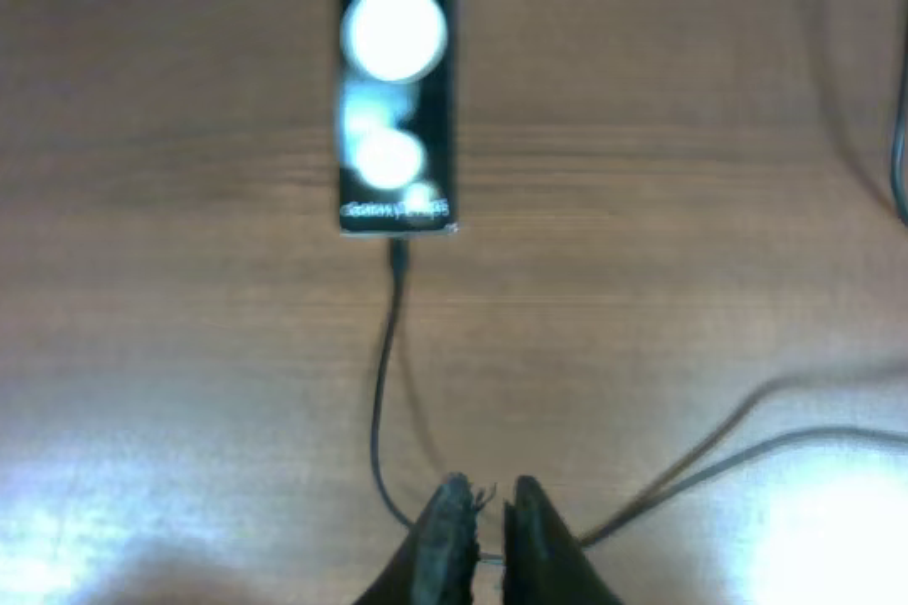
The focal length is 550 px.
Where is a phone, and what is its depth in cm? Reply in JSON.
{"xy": [394, 128], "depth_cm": 32.1}
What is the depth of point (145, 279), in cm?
34.0
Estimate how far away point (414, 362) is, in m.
0.32
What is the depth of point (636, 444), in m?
0.31
